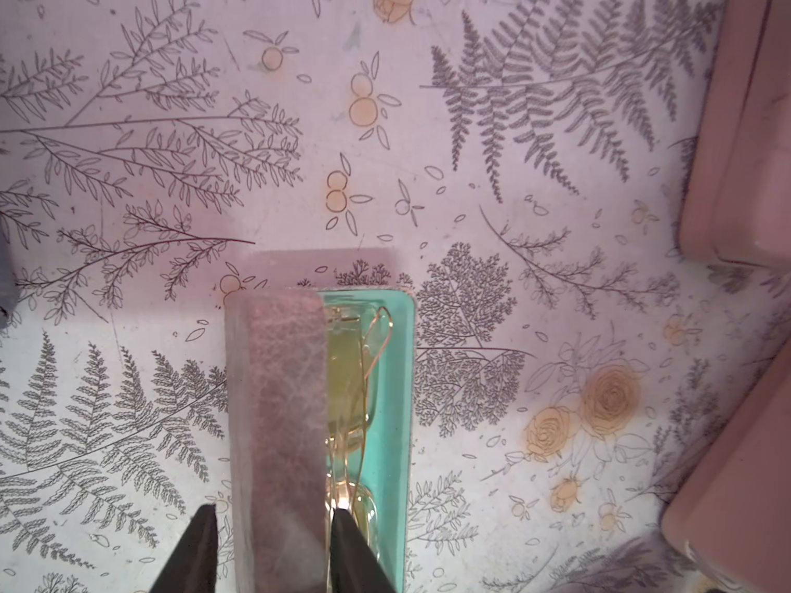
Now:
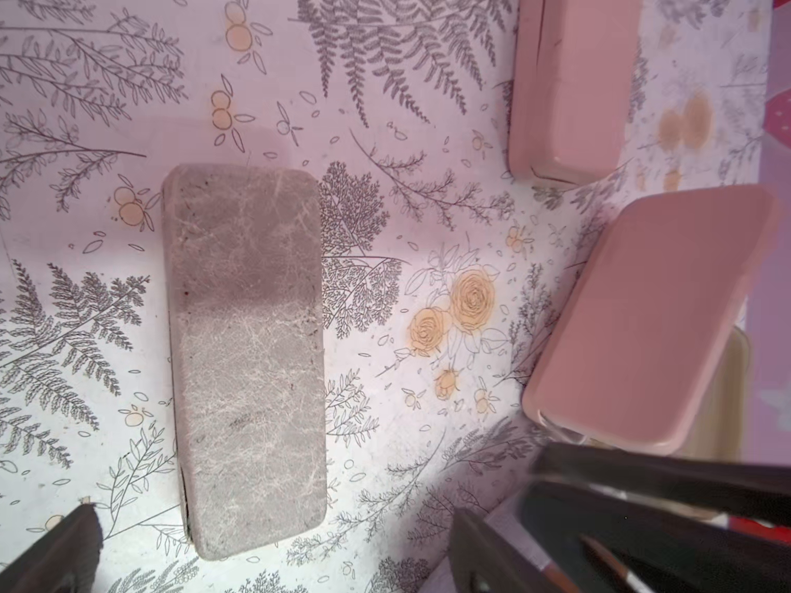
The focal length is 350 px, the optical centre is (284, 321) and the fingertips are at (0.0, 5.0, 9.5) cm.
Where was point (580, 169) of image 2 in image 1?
[786, 256]
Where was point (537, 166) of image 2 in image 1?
[724, 248]
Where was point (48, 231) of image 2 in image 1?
[155, 319]
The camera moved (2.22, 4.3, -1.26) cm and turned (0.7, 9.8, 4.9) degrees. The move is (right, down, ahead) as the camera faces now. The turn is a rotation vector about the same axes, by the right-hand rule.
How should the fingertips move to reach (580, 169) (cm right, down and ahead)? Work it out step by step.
Same point in image 1: (786, 256)
Lens distortion: small, but non-square pixels can throw off triangulation
Depth by eye ≈ 21.5 cm
Right of the camera ≈ 18.3 cm
Down from the camera ≈ -8.8 cm
From the fingertips = (right, down, depth) - fingertips = (18.3, -8.8, 21.5) - (0.0, 5.0, 9.5) = (18.3, -13.8, 12.0) cm
Between the fingers? no
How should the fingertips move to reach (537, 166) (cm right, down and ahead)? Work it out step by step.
Same point in image 1: (724, 248)
Lens distortion: small, but non-square pixels can throw off triangulation
Depth by eye ≈ 21.5 cm
Right of the camera ≈ 15.6 cm
Down from the camera ≈ -9.0 cm
From the fingertips = (right, down, depth) - fingertips = (15.6, -9.0, 21.5) - (0.0, 5.0, 9.5) = (15.6, -14.0, 12.0) cm
Between the fingers? no
